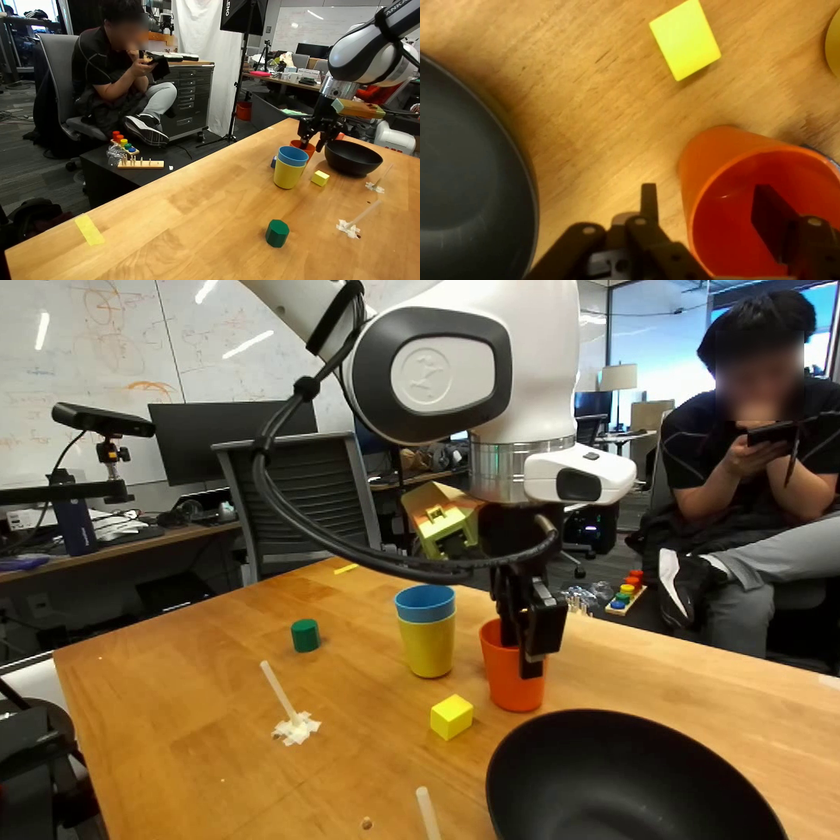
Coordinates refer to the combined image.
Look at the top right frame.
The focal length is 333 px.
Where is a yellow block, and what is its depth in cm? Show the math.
Pixel: (687, 40)
Edge pixels: (661, 51), (709, 28)
Size in pixels = √((709 − 661)² + (51 − 28)²) = 53 px
Real size ≈ 2.8 cm
Distance from the camera = focal length × real size / size in pixels = 333 × 2.8 / 53 = 17.6 cm
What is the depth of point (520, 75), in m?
0.203
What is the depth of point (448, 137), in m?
0.209
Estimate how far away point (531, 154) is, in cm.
22.1
